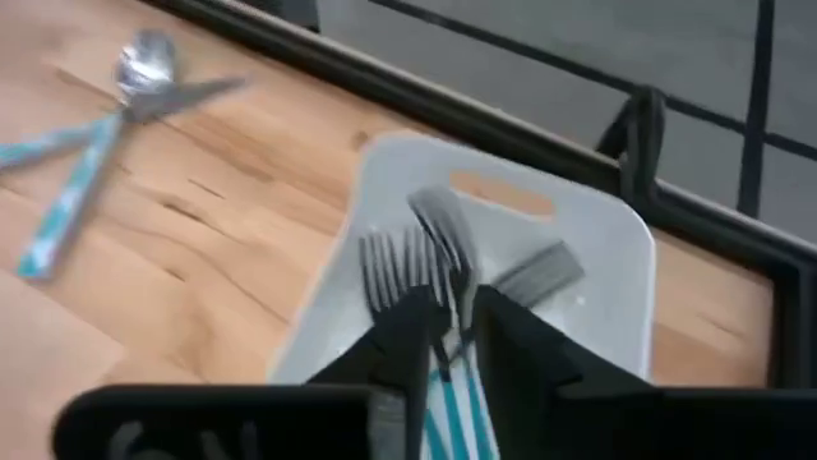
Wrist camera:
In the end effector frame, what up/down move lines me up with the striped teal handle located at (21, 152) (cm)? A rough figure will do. Moving 1cm up aligns it.
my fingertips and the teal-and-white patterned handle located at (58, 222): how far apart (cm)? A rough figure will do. It's 26cm.
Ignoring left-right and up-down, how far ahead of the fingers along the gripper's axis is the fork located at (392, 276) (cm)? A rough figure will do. 11cm along the approach axis.
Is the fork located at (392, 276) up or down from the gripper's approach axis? You'd move down.
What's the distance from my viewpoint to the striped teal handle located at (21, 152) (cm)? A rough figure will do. The depth is 27cm.
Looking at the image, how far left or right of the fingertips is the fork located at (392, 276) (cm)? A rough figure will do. Maybe 2cm to the left.
